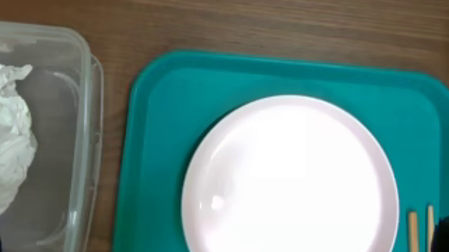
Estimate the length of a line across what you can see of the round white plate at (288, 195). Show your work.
Actual size ≈ 18.5 cm
Opposite edges: (182, 208), (397, 208)
Apparent size = 397 - 182 = 215 px
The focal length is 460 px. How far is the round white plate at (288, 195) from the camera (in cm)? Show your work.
Distance from the camera = focal length × actual size / apparent size = 460 × 18.5 / 215 = 39.6 cm
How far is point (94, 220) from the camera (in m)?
0.392
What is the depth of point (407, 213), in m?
0.408
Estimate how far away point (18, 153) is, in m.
0.375
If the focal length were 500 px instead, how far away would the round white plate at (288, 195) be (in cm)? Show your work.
Distance from the camera = focal length × actual size / apparent size = 500 × 18.5 / 215 = 43.0 cm
